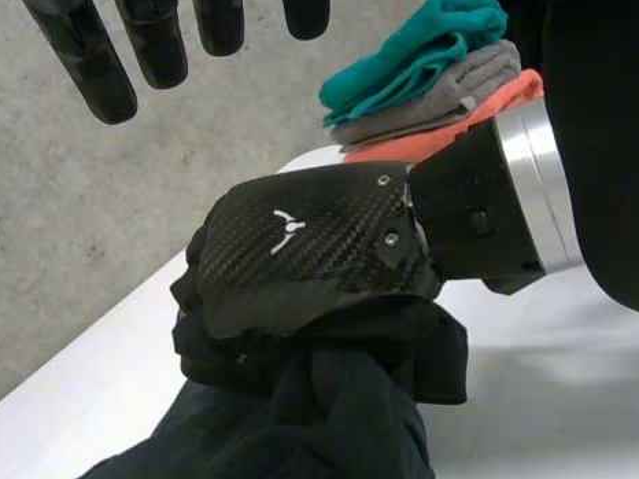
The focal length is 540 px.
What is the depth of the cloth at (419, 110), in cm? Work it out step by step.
Physical size ≈ 21.6 cm
Opposite edges: (356, 145), (519, 57)
Size in pixels = sqrt((519 - 356)^2 + (145 - 57)^2) = 185 px
Distance from the camera = focal length * physical size / size in pixels = 540 * 21.6 / 185 = 63.0 cm
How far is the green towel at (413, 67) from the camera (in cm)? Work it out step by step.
Physical size ≈ 6.8 cm
Opposite edges: (391, 36), (428, 87)
Size in pixels = sqrt((428 - 391)^2 + (87 - 36)^2) = 63 px
Distance from the camera = focal length * physical size / size in pixels = 540 * 6.8 / 63 = 58.3 cm
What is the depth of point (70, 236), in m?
0.674
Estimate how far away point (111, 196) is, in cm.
72.2
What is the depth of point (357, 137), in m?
0.681
